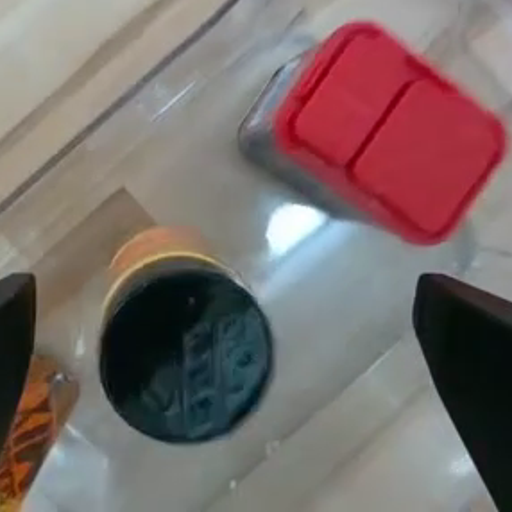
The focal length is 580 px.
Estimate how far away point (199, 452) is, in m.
0.263
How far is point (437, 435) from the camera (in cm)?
26.9
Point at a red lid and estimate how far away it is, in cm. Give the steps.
Position in the image: (380, 126)
Endpoints: (303, 71), (477, 194)
Span in pixels = √((477 - 303)² + (194 - 71)²) = 213 px
Actual span ≈ 6.5 cm
Depth = focal length · actual span / span in pixels = 580 · 6.5 / 213 = 17.7 cm
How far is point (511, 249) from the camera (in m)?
0.266
